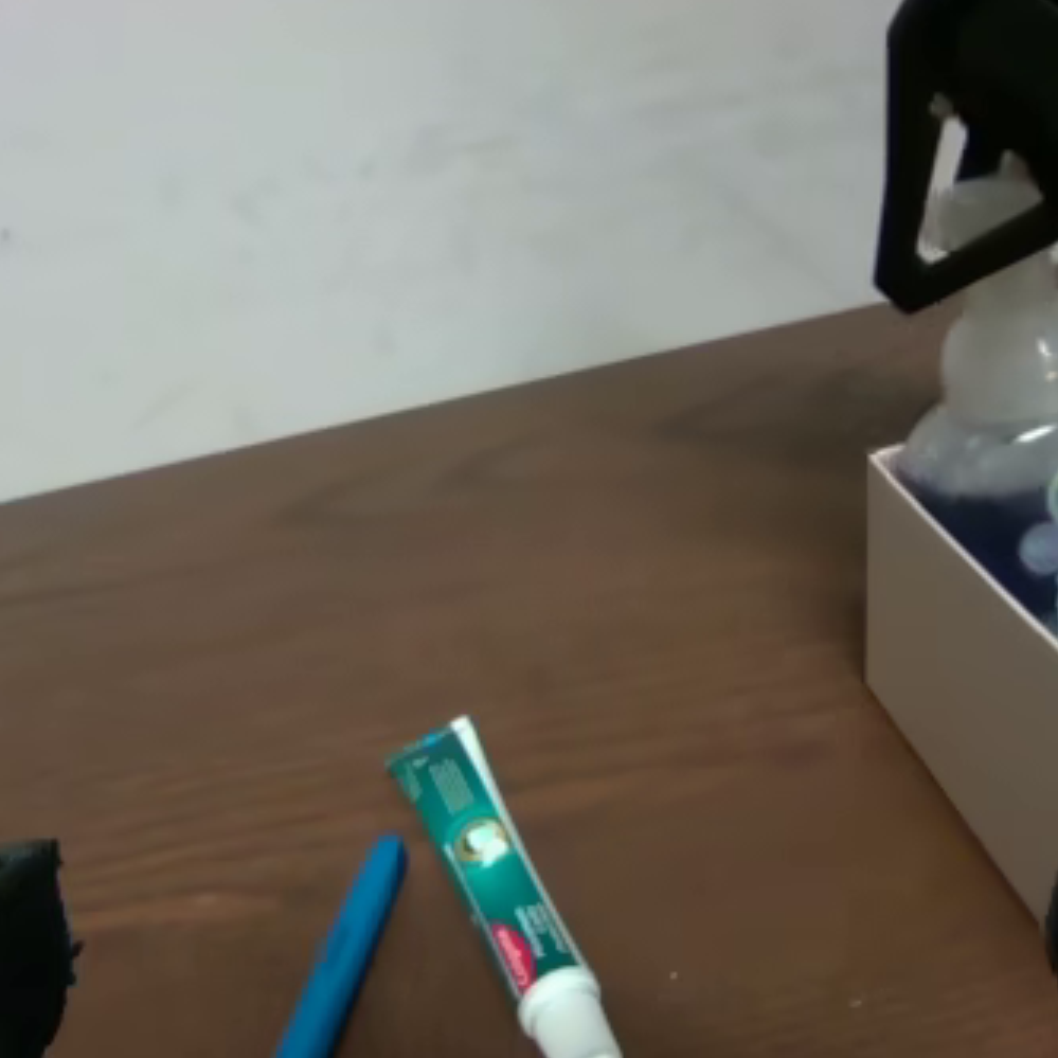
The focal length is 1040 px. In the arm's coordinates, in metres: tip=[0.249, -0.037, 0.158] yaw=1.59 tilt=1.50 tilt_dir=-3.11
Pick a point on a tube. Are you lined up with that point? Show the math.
Tube: at (503, 897)
Where the gripper would land if lowered straight down: below the image
Gap right in the image ≈ -0.030 m
Gap up in the image ≈ 0.127 m
Image right, in the arm's axes = (cos(yaw), sin(yaw)) = (cos(1.59), sin(1.59)) = (-0.019, 1.000)
Image up, in the arm's axes = (-sin(yaw), cos(yaw)) = (-1.000, -0.019)
Move = gap right * image right + gap up * image up = -0.030 * (-0.019, 1.000) + 0.127 * (-1.000, -0.019) = (-0.126, -0.032) m
Goal = tip + move = (0.249, -0.037) + (-0.126, -0.032) = (0.123, -0.069) m
Length of the move = sqrt((-0.126)^2 + (-0.032)^2) = 0.130 m
Lined up (within 0.02 m)? 0.130 >= 0.02, so no
